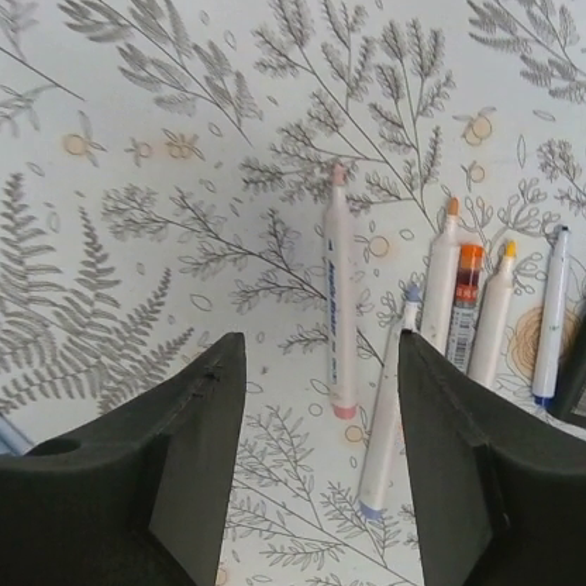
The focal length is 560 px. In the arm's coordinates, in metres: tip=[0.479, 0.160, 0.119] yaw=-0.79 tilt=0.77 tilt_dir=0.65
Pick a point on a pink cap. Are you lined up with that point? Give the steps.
Pink cap: pixel (341, 412)
Going straight down, the gripper lands at: (298, 291)
Error right in the picture: about 0.020 m
Error up in the picture: about -0.058 m
Picture right, in the arm's axes = (cos(yaw), sin(yaw)) = (cos(-0.79), sin(-0.79)) = (0.704, -0.710)
Picture up, in the arm's axes = (-sin(yaw), cos(yaw)) = (0.710, 0.704)
Move = error right * picture right + error up * picture up = 0.020 * (0.704, -0.710) + (-0.058) * (0.710, 0.704) = (-0.027, -0.055) m
New position = tip + move = (0.479, 0.160) + (-0.027, -0.055) = (0.452, 0.105) m
Length of the move = sqrt((-0.027)^2 + (-0.055)^2) = 0.061 m
Lined up (within 0.02 m)? 0.061 >= 0.02, so no
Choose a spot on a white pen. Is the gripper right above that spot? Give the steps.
White pen: pixel (557, 278)
Going straight down, the gripper lands at: (298, 291)
Error right in the picture: about 0.119 m
Error up in the picture: about 0.005 m
Picture right, in the arm's axes = (cos(yaw), sin(yaw)) = (cos(-0.79), sin(-0.79)) = (0.704, -0.710)
Picture up, in the arm's axes = (-sin(yaw), cos(yaw)) = (0.710, 0.704)
Move = error right * picture right + error up * picture up = 0.119 * (0.704, -0.710) + 0.005 * (0.710, 0.704) = (0.087, -0.081) m
New position = tip + move = (0.479, 0.160) + (0.087, -0.081) = (0.566, 0.079) m
Length of the move = sqrt(0.087^2 + (-0.081)^2) = 0.119 m
Lined up (within 0.02 m)? 0.119 >= 0.02, so no
